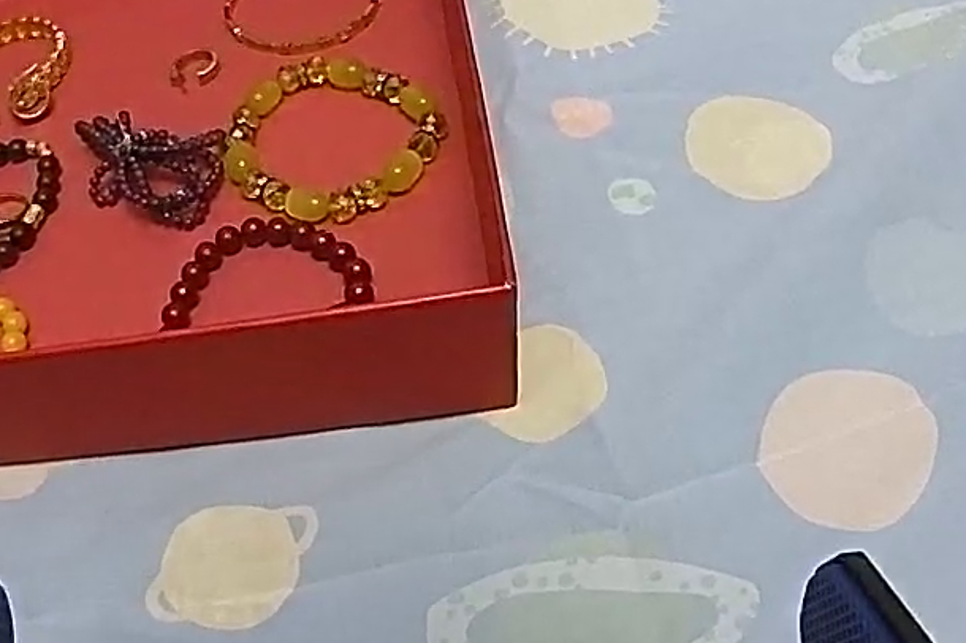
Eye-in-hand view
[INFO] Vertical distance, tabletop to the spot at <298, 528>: 0.000 m
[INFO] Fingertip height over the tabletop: 0.089 m
